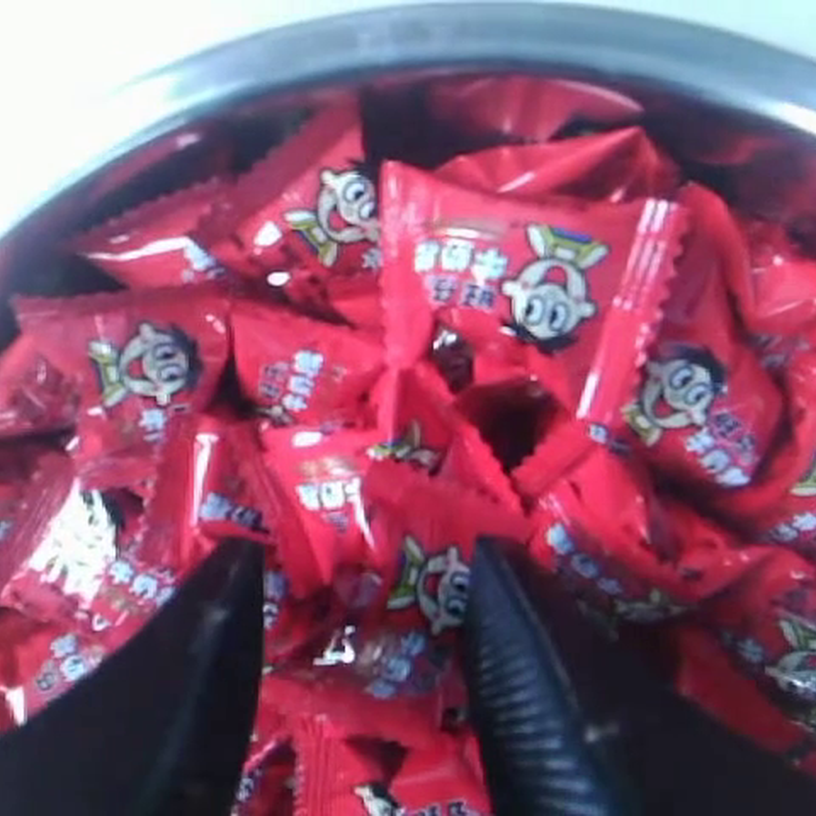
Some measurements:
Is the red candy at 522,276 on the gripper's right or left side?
Hmm, right.
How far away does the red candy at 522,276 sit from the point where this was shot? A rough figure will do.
Its depth is about 11 centimetres.
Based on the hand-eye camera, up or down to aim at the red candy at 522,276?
Camera frame says up.
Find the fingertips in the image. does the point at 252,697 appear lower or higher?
The point at 252,697 is lower in the image.
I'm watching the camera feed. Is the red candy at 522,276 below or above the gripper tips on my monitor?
The red candy at 522,276 appears above the gripper tips in the shot.
